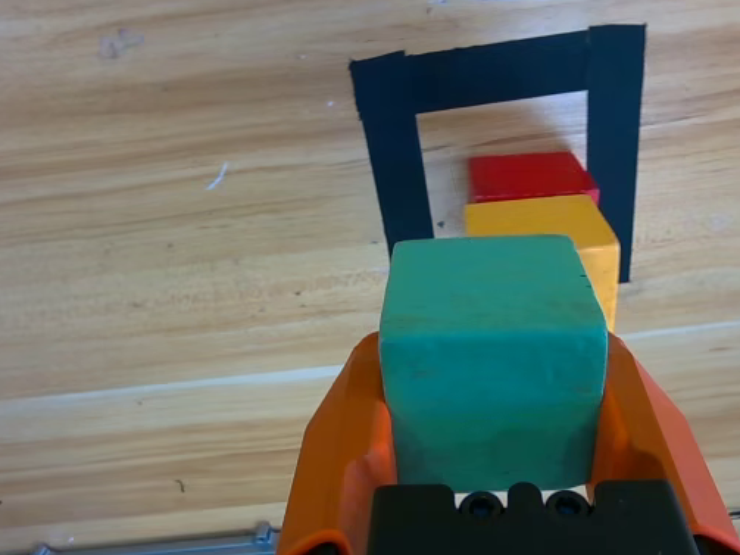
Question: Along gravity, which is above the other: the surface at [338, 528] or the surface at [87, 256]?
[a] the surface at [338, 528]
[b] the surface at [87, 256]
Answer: a

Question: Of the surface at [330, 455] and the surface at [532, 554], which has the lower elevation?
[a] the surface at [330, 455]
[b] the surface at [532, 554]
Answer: a

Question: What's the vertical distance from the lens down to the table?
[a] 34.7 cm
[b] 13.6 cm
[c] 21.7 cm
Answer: c

